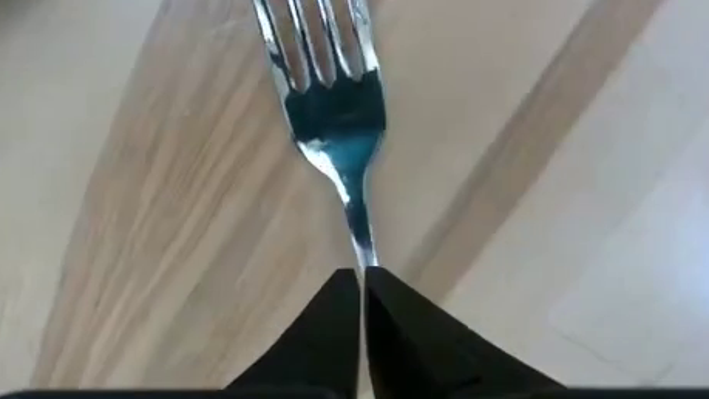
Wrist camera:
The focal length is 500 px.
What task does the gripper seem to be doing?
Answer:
Picking up or placing a fork
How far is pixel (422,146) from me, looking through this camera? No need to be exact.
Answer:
I'd say 5 in.
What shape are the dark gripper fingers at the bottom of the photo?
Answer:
Tapered, roughly triangular
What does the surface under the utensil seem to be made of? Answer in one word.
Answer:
Wood
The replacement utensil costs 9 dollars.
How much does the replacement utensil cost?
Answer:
The replacement utensil costs 9 dollars.
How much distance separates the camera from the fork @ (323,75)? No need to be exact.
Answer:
The camera is 5 in from the fork @ (323,75).
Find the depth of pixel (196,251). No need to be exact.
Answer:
Looks like 5 in.
